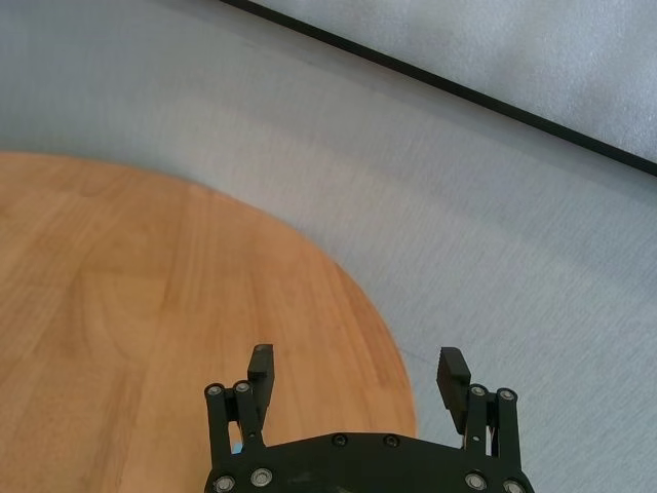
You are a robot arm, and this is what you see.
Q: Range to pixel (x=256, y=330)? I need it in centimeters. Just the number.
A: 37.2
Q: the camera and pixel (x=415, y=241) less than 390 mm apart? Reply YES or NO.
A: NO
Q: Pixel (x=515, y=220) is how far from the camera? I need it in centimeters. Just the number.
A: 49.4
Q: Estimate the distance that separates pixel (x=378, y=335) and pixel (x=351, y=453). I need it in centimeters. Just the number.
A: 32.5
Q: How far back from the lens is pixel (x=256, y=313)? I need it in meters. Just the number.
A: 0.391
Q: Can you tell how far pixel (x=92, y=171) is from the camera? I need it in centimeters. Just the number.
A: 52.1
